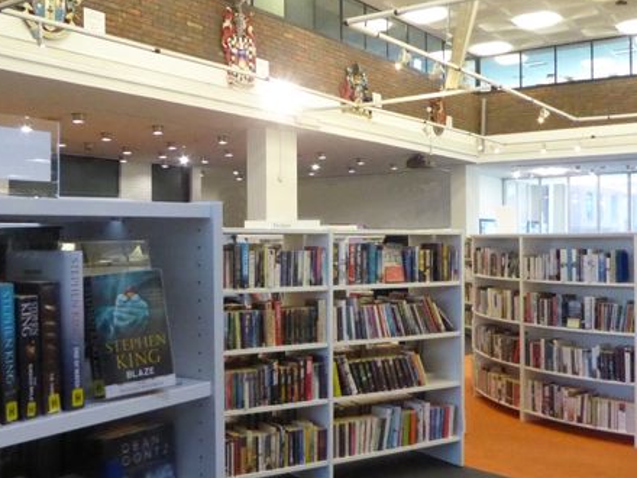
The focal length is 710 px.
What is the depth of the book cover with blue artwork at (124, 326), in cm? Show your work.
Edge pixels: (127, 268), (127, 395)
Physical span ≈ 27.6 cm
Span in the image = 395 − 268 = 127 px
Distance = focal length × physical span ÷ span in the image = 710 × 27.6 ÷ 127 = 154.3 cm
